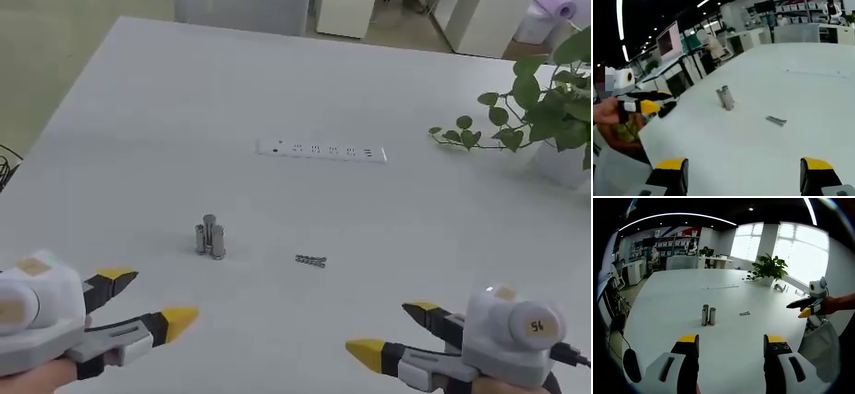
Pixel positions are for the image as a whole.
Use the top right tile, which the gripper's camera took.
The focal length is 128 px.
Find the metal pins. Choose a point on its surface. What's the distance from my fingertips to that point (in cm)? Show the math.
Where the fingertips would meet: at (744, 162), depth ≈ 12.5 cm
Metal pins: at (725, 98), depth ≈ 39.7 cm
Forward = object depth − fingertip depth = 39.7 − 12.5 = 27.2 cm
Right of the fingertips ≈ -4.8 cm
Down from the fingertips ≈ -7.8 cm
Distance = √(forward² + right² + down²) = √(27.2² + (-4.8)² + (-7.8)²) = 28.7 cm
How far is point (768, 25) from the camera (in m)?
3.390
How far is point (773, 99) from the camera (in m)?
0.378
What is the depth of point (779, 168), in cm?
20.2
